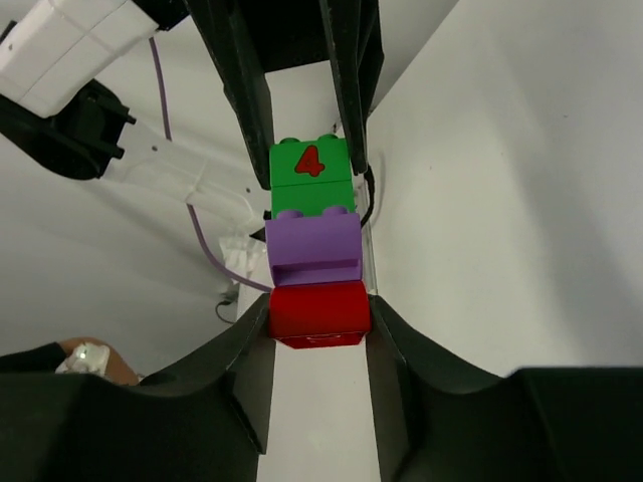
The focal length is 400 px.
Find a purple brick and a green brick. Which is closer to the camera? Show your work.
Purple brick: at (312, 252), depth ≈ 13.1 cm
Green brick: at (309, 166), depth ≈ 15.4 cm
Compare the depths: 13.1 < 15.4
Closer: purple brick
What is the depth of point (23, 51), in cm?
30.5
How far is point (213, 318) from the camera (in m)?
1.567
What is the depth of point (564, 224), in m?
0.326
